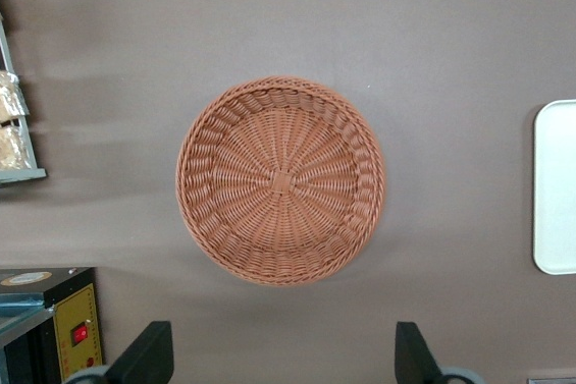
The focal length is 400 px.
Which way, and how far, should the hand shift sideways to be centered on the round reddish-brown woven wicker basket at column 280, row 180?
0.039 m to the left
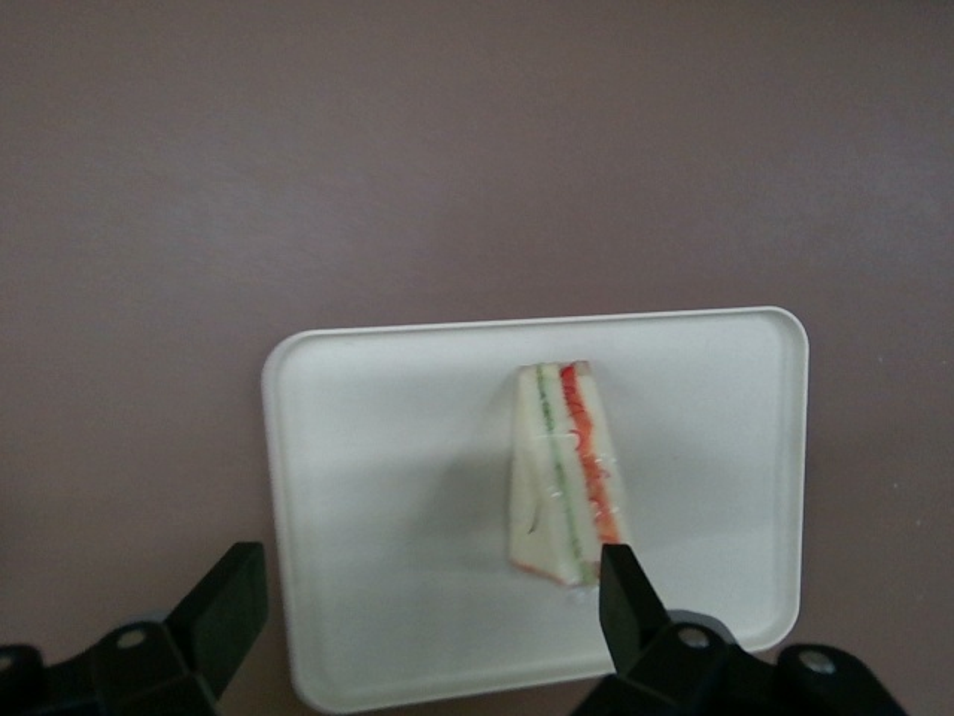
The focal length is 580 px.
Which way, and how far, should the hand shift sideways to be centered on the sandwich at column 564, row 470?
0.064 m to the right
